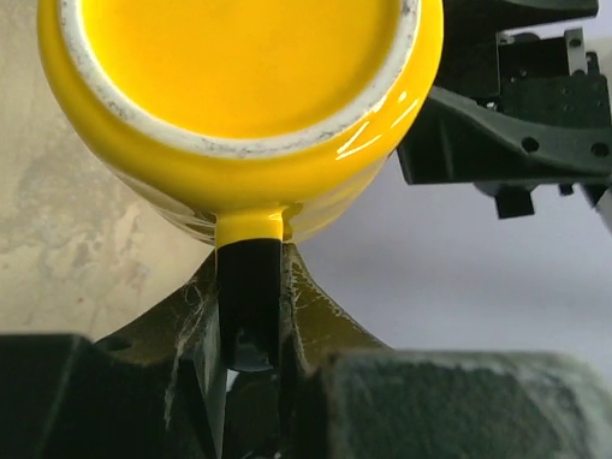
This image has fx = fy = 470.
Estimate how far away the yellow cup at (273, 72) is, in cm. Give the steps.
Real size ≈ 7.5 cm
Opposite edges: (46, 72), (435, 72)
Size in the image = 435 - 46 = 389 px
Distance = focal length * real size / size in the image = 470 * 7.5 / 389 = 9.1 cm
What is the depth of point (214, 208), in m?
0.089
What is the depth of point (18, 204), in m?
0.304
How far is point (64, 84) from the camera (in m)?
0.086
